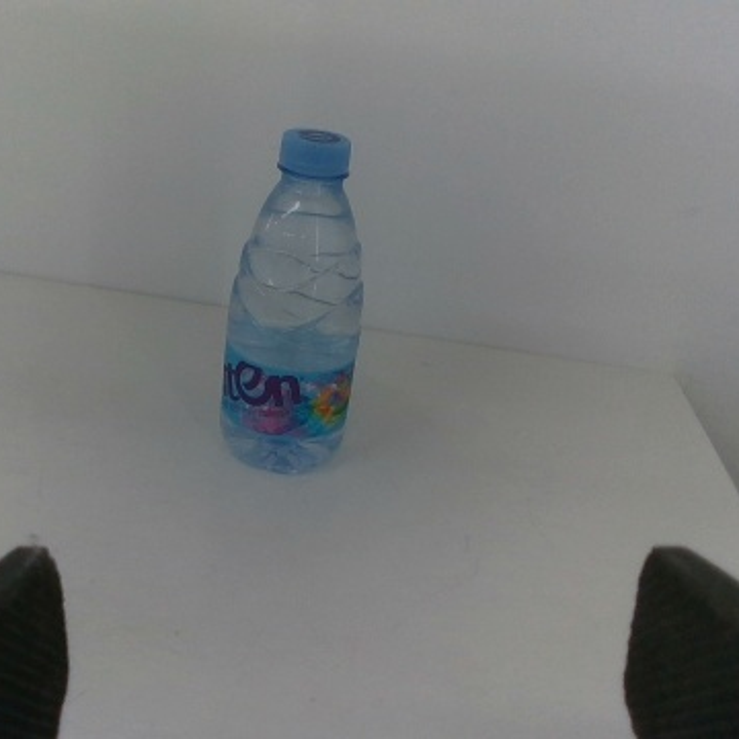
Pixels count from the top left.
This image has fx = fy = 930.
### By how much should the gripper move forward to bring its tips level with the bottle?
The axial distance from the jaws to the bottle is 30.8 cm.

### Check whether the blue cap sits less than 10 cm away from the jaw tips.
no

